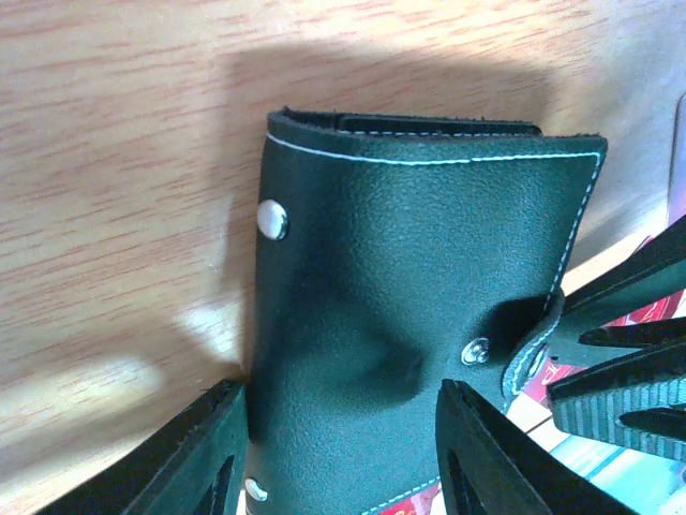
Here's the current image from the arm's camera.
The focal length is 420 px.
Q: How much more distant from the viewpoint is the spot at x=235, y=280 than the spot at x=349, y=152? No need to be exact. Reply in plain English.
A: It's 21 mm deeper.
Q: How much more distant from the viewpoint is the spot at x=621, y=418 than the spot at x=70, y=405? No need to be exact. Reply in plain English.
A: It's 29 mm deeper.
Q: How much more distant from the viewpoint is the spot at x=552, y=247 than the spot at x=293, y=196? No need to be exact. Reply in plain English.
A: It's 26 mm deeper.
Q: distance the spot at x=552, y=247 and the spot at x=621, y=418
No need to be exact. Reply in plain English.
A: They're about 52 mm apart.
